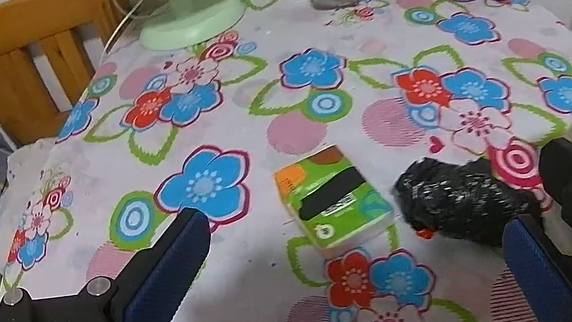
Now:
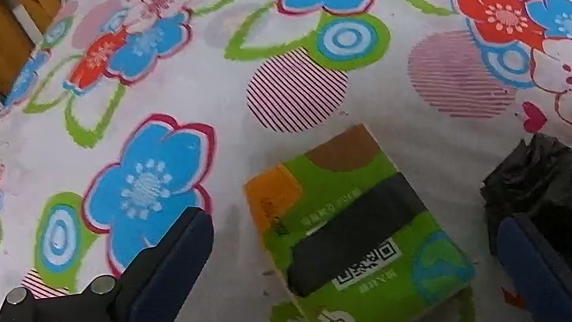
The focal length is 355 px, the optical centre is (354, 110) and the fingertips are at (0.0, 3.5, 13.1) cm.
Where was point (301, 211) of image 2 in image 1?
[305, 183]
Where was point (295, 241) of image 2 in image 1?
[303, 196]
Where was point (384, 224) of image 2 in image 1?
[347, 187]
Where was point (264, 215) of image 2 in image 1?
[287, 186]
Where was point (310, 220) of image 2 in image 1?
[310, 187]
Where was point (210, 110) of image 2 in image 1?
[244, 143]
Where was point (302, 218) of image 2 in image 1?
[306, 186]
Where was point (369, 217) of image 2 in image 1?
[340, 184]
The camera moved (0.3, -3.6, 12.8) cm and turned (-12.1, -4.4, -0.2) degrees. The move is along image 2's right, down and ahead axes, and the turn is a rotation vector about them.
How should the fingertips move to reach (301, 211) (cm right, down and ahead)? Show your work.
Match in image 1: (305, 183)
Lens distortion: small
With the camera's turn undone = (305, 183) rotated by (12.1, 4.4, 0.2) degrees = (333, 107)
Parallax in y = 107 - 211 = -104 px
Pixels from centre = 107 - 110 = -3 px
Depth = (focal length · move down - pixels from centre · move ahead) / parallax = (355 · (-3.6) - (-3) · 12.8) / (-104) = (-1278 - (-38.4)) / (-104) = -1239.6 / (-104) = 11.9 cm
Right of the camera = (x - centre x) · depth / focal length = (301 - 354) · 11.9 / 355 = -1.8 cm
Down from the camera = (y - centre y) · depth / focal length = (211 - 110) · 11.9 / 355 = 3.4 cm
Offset = (right, down, depth) - fingertips = (-1.8, 3.4, 11.9) - (0.0, 3.5, 13.1) = (-1.8, -0.1, -1.2) cm
Between the fingers? yes
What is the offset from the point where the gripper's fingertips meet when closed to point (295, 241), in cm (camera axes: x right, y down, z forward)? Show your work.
Match in image 1: (303, 196)
Lens distortion: small
With the camera's turn undone = (303, 196) rotated by (12.1, 4.4, 0.2) degrees = (332, 119)
Parallax in y = 119 - 241 = -122 px
Pixels from centre = 119 - 110 = 9 px
Depth = (focal length · move down - pixels from centre · move ahead) / parallax = (355 · (-3.6) - 9 · 12.8) / (-122) = (-1278 - 115.2) / (-122) = -1393.2 / (-122) = 11.4 cm
Right of the camera ≈ -2.0 cm
Down from the camera ≈ 4.5 cm
Offset = (right, down, depth) - fingertips = (-2.0, 4.5, 11.4) - (0.0, 3.5, 13.1) = (-2.0, 1.0, -1.7) cm
Between the fingers? maybe
